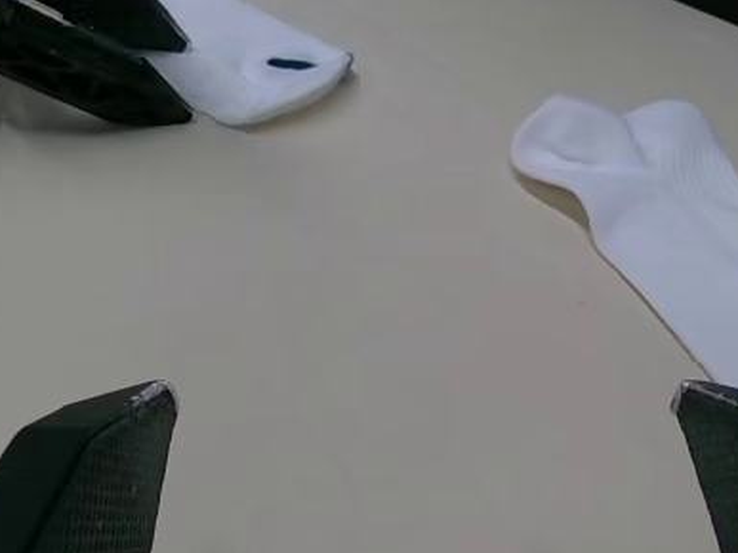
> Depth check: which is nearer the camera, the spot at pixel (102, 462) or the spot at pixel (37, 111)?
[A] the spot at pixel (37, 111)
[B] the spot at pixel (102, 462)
[B]
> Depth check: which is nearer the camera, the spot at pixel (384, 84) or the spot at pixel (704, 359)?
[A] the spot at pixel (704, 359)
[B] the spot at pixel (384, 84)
[A]
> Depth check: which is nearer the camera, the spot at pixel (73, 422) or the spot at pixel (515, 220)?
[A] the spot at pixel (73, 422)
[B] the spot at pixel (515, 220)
[A]
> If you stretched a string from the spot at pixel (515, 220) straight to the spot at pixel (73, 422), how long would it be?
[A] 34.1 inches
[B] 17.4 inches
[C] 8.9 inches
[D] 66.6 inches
[C]
